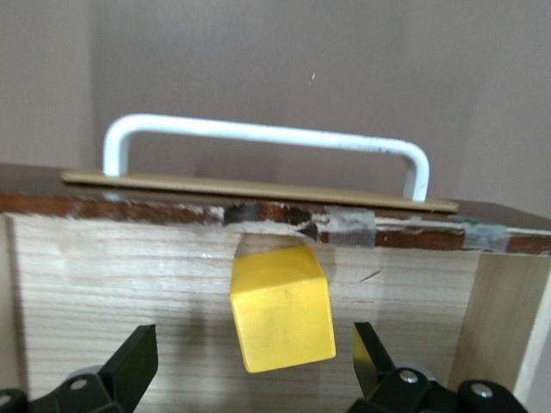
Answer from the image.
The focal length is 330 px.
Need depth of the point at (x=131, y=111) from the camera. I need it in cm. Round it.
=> 29 cm
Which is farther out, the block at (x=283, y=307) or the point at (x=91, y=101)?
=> the point at (x=91, y=101)
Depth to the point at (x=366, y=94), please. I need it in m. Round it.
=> 0.31 m
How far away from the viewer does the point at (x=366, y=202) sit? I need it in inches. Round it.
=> 7 in
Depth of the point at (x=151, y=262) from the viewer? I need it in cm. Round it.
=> 21 cm
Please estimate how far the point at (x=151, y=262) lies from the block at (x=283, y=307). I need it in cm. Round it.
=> 9 cm
